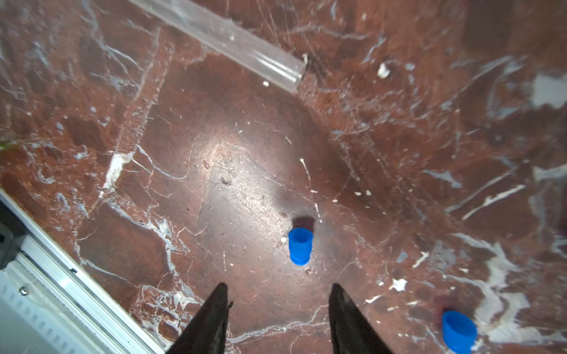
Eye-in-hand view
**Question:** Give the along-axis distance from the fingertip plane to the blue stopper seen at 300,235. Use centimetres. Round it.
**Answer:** 4 cm

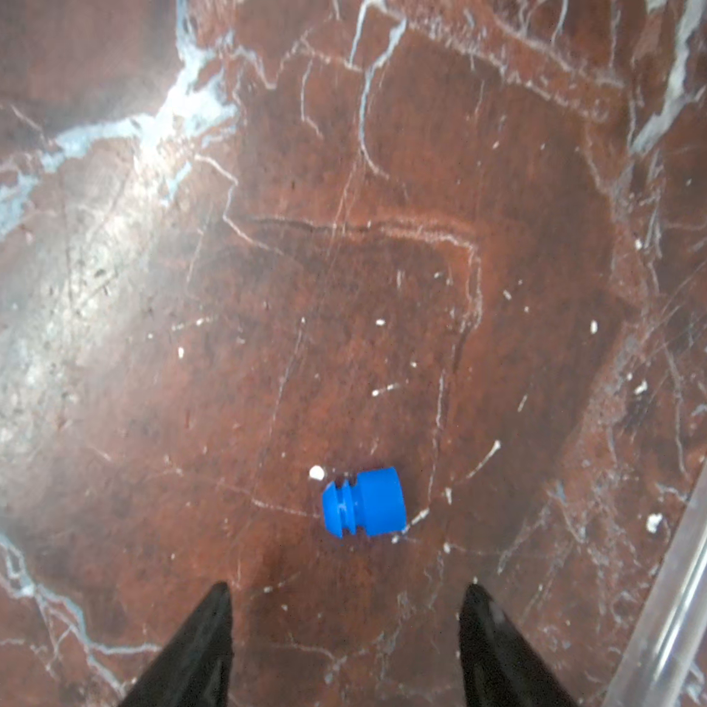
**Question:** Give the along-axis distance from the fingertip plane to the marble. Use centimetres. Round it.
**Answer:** 5 cm

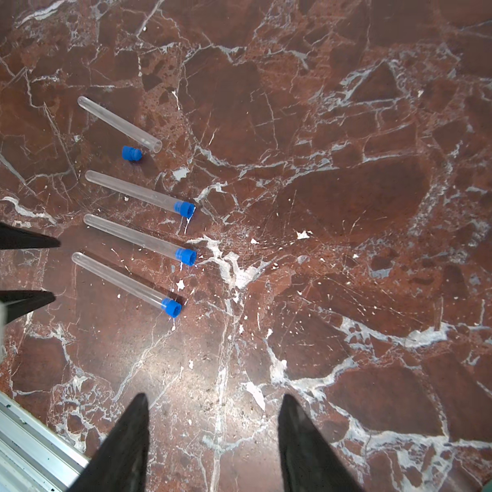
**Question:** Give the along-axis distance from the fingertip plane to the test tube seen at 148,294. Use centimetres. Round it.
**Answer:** 21 cm

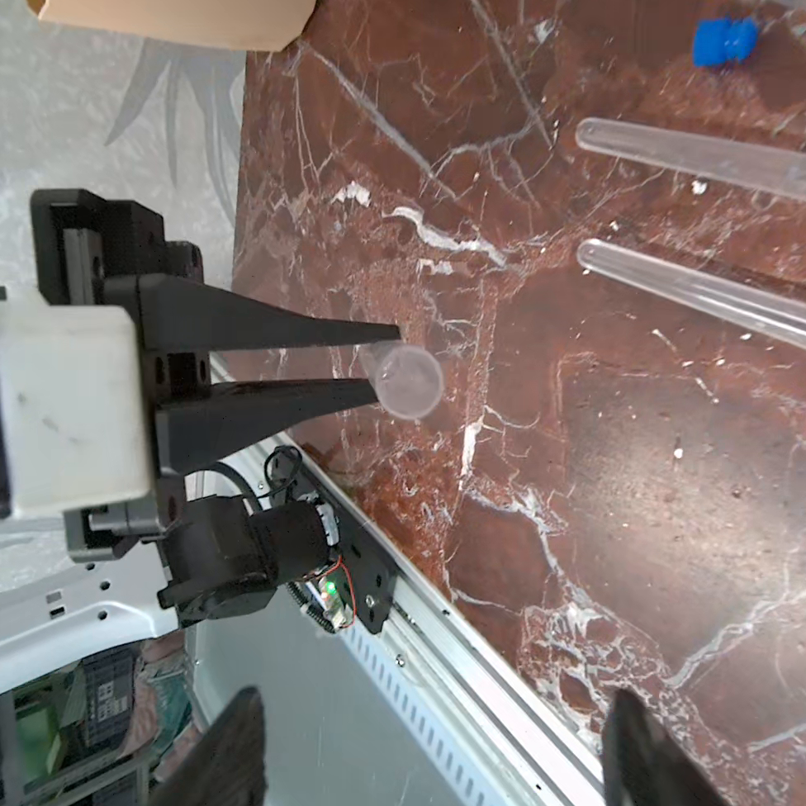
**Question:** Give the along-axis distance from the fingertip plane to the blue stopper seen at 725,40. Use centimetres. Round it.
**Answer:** 20 cm

